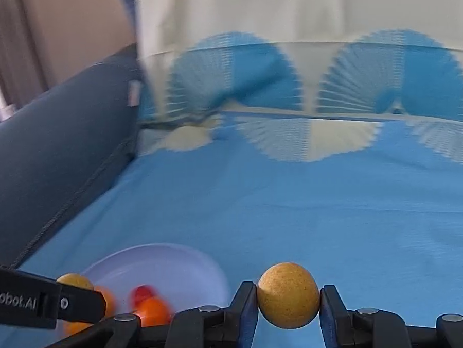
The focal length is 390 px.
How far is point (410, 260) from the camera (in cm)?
40.1
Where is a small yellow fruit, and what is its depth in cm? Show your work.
Position in the image: (286, 288)
Endpoints: (288, 263), (288, 328)
Size in pixels = 328 - 263 = 65 px
Actual size ≈ 2.4 cm
Distance from the camera = focal length · actual size / size in pixels = 390 · 2.4 / 65 = 14.4 cm
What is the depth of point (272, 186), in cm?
53.6
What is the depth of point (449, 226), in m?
0.432
